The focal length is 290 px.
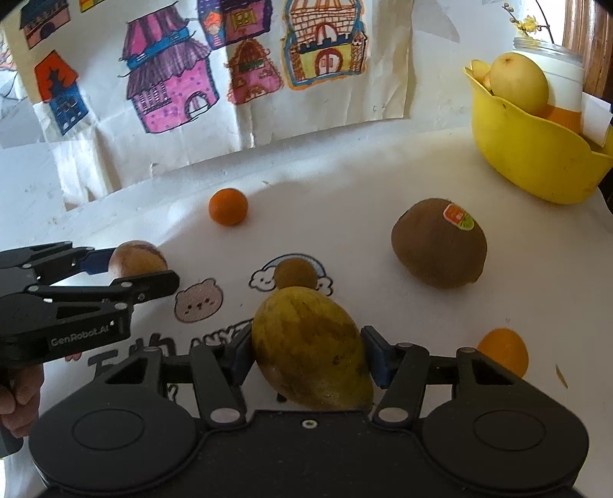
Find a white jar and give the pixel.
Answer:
(563, 73)

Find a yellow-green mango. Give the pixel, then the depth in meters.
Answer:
(310, 349), 0.106 meters

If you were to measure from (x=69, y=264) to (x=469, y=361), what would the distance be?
246mm

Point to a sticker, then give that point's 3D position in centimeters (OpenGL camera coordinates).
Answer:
(458, 217), at (9.1, 2.9, -15.7)

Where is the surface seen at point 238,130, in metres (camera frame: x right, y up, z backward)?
(-0.064, 0.120, -0.234)

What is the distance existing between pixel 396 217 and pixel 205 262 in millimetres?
157

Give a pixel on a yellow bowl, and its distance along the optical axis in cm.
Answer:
(536, 161), 18.5 cm

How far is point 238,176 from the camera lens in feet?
0.893

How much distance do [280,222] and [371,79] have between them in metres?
0.175

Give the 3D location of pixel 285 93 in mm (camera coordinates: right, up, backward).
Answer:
(-22, 153, -225)

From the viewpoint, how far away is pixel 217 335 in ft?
0.581

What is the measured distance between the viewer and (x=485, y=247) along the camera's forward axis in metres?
0.158

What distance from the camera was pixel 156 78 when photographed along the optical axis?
0.174 metres

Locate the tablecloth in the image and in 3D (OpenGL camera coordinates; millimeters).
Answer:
(345, 184), at (33, 74, -258)

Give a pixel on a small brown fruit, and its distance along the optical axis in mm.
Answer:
(296, 274), 175 mm

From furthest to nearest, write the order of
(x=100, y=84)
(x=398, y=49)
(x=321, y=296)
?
(x=398, y=49), (x=100, y=84), (x=321, y=296)

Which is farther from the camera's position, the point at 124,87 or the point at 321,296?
the point at 124,87

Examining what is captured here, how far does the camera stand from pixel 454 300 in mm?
176

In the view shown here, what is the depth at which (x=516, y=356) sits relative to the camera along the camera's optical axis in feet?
0.395

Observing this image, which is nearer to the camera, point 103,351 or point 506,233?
point 103,351

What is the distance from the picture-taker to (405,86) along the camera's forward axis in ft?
0.846

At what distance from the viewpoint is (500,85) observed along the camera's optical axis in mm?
161

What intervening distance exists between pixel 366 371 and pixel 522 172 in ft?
0.808
